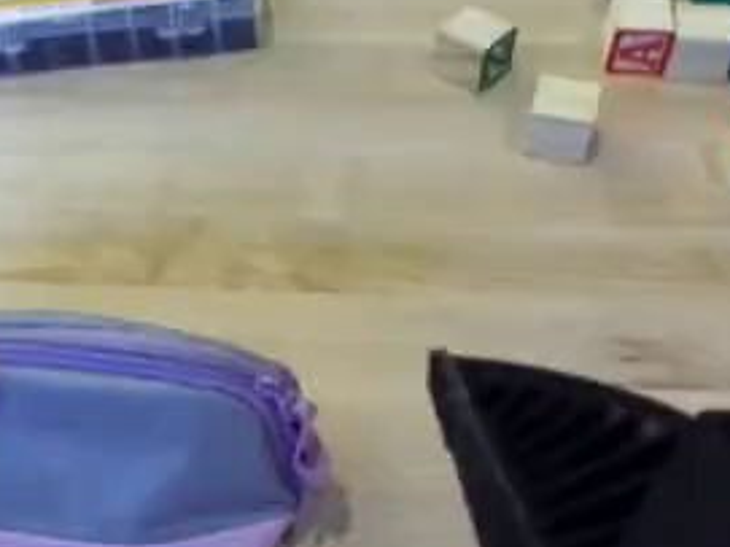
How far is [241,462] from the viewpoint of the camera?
13.40 inches

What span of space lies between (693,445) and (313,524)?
0.267m

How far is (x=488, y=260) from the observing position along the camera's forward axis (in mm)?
479

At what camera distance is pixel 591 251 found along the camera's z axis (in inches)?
19.05

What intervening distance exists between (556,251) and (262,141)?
160 mm

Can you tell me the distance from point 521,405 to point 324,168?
0.363 meters

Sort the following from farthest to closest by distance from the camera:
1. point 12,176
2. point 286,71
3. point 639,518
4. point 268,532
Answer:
point 286,71 > point 12,176 > point 268,532 > point 639,518

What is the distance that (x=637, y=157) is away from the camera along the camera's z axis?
1.720 ft

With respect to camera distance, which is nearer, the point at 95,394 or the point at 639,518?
the point at 639,518

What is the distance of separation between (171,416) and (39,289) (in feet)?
0.542

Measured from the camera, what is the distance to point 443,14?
23.38 inches

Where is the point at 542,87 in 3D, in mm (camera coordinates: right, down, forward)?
(86, -92, 511)

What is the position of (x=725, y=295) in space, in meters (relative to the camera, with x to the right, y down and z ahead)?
(0.157, 0.010, 0.471)

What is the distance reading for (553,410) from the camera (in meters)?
0.158

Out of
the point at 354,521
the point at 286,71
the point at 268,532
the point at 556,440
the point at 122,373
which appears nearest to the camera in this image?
the point at 556,440

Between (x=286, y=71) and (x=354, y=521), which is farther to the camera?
(x=286, y=71)

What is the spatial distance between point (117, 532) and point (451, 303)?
0.622 ft

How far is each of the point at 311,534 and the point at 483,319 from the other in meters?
0.130

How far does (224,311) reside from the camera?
0.453 m

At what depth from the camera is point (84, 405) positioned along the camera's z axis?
1.059 feet

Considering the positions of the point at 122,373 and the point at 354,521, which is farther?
the point at 354,521

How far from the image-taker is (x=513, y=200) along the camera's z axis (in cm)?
50.3

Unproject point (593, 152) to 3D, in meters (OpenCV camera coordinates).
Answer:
(0.113, -0.061, 0.525)
